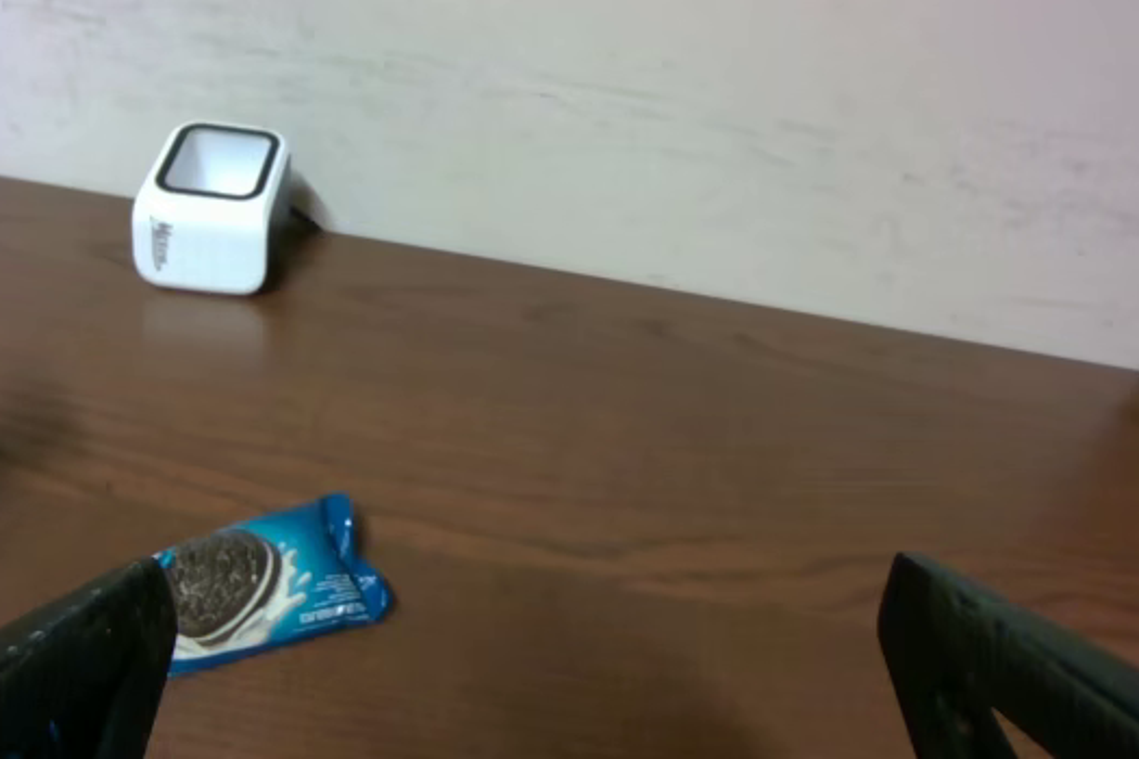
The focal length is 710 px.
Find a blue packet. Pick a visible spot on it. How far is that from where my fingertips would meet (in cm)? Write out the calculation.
Where the fingertips would meet: at (515, 624), depth ≈ 9.5 cm
Blue packet: at (274, 584), depth ≈ 25.6 cm
Forward = object depth − fingertip depth = 25.6 − 9.5 = 16.1 cm
Right of the fingertips ≈ -8.8 cm
Down from the fingertips ≈ 4.5 cm
Distance = √(forward² + right² + down²) = √(16.1² + (-8.8)² + 4.5²) = 18.9 cm
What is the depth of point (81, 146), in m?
0.588
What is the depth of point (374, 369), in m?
0.439
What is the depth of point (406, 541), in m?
0.322
